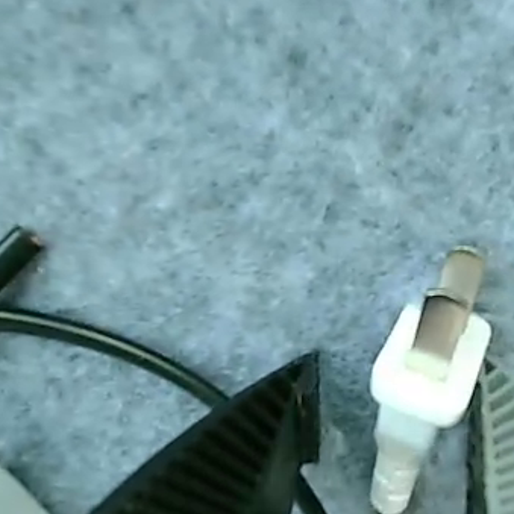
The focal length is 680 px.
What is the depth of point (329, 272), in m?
0.111
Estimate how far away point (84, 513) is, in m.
0.135
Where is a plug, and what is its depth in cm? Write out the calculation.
Position in the image: (426, 366)
Edges: (377, 356), (467, 404)
Size in pixels = √((467 − 377)² + (404 − 356)²) = 102 px
Actual size ≈ 1.6 cm
Depth = focal length × actual size / size in pixels = 680 × 1.6 / 102 = 10.7 cm
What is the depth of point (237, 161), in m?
0.103
